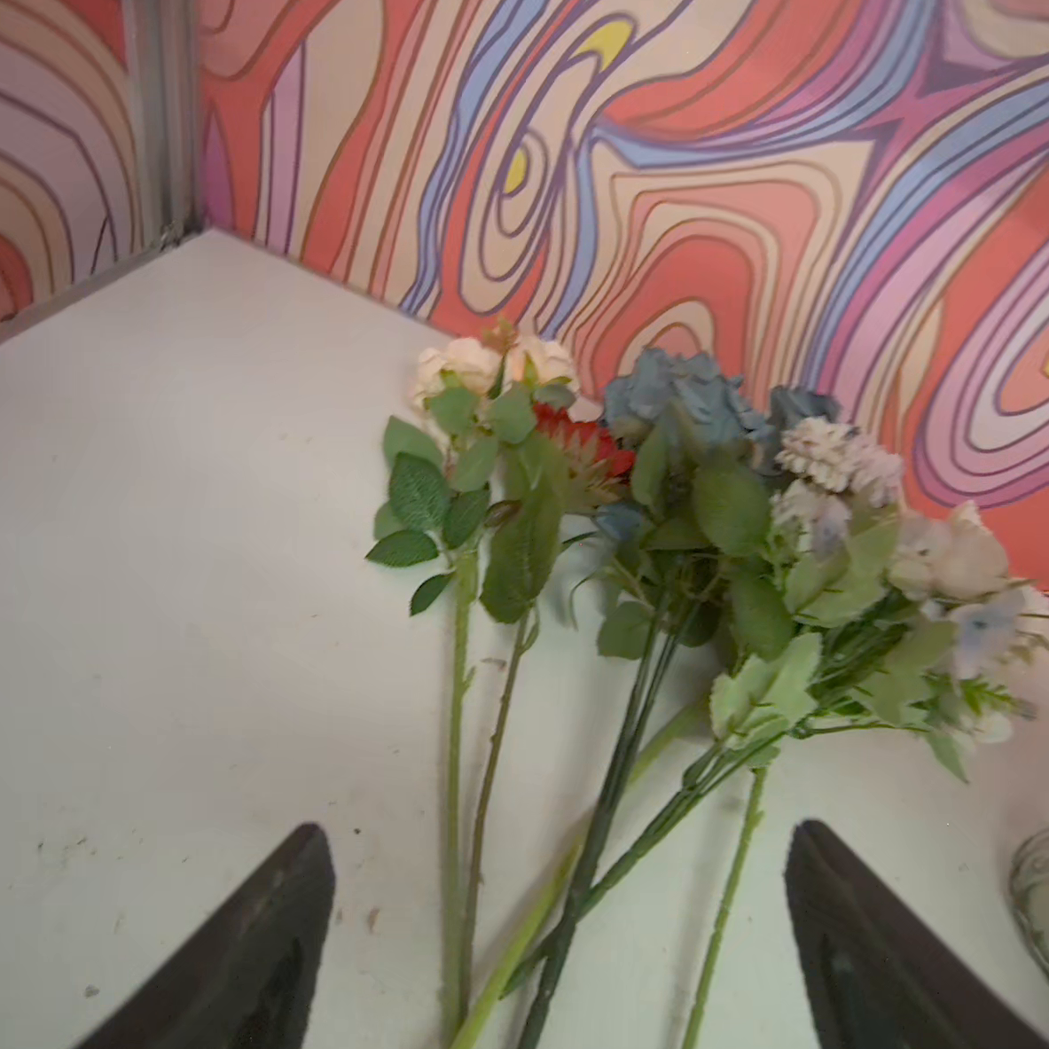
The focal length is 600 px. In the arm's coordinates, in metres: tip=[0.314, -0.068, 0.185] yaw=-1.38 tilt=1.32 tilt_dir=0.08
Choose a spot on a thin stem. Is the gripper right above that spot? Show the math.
Thin stem: at (752, 811)
Spot straight below the gripper: below the image
Error right in the image ≈ 0.170 m
Error up in the image ≈ 0.094 m
Image right, in the arm's axes = (cos(yaw), sin(yaw)) = (cos(-1.38), sin(-1.38)) = (0.190, -0.982)
Image up, in the arm's axes = (-sin(yaw), cos(yaw)) = (0.982, 0.190)
Move = error right × image right + error up × image up = 0.170 × (0.190, -0.982) + 0.094 × (0.982, 0.190) = (0.125, -0.149) m
Target = tip + move = (0.314, -0.068) + (0.125, -0.149) = (0.439, -0.217) m
Length of the move = √(0.125² + (-0.149)²) = 0.194 m
Lined up (within 0.02 m)? 0.194 ≥ 0.02, so no
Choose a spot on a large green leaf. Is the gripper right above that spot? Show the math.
Large green leaf: at (415, 479)
Spot straight below the gripper: below the image
Error right in the image ≈ -0.030 m
Error up in the image ≈ 0.252 m
Image right, in the arm's axes = (cos(yaw), sin(yaw)) = (cos(-1.38), sin(-1.38)) = (0.190, -0.982)
Image up, in the arm's axes = (-sin(yaw), cos(yaw)) = (0.982, 0.190)
Move = error right × image right + error up × image up = -0.030 × (0.190, -0.982) + 0.252 × (0.982, 0.190) = (0.242, 0.077) m
Target = tip + move = (0.314, -0.068) + (0.242, 0.077) = (0.556, 0.009) m
Length of the move = √(0.242² + 0.077²) = 0.254 m
Lined up (within 0.02 m)? 0.254 ≥ 0.02, so no
